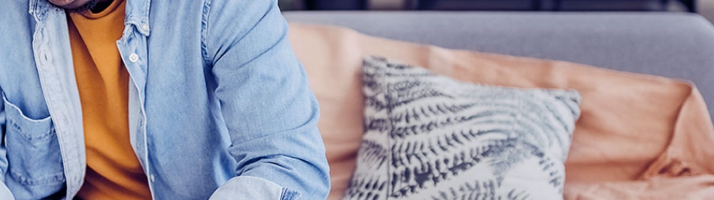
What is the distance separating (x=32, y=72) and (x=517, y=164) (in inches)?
31.1

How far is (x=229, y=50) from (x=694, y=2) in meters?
3.62

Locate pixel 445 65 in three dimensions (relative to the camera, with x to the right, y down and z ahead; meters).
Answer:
(0.16, -0.06, 2.12)

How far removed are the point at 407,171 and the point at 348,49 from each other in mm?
288

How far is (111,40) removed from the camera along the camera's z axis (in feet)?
4.99

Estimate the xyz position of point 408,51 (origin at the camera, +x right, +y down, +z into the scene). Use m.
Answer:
(0.09, -0.09, 2.13)

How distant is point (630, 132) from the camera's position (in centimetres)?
209

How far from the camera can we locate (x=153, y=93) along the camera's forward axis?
1.50m

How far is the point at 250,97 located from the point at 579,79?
838mm

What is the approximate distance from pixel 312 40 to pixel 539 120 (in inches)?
16.5

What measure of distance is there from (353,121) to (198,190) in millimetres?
577

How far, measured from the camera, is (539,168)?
1929mm

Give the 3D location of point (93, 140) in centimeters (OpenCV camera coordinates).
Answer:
(-35, 5, 157)

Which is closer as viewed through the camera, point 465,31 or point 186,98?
point 186,98

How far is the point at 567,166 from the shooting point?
209cm

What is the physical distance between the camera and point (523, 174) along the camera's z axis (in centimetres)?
191

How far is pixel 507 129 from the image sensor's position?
1.96 meters

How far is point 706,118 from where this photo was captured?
205 cm

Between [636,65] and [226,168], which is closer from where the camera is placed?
[226,168]

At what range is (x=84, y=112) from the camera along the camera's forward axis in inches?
61.4
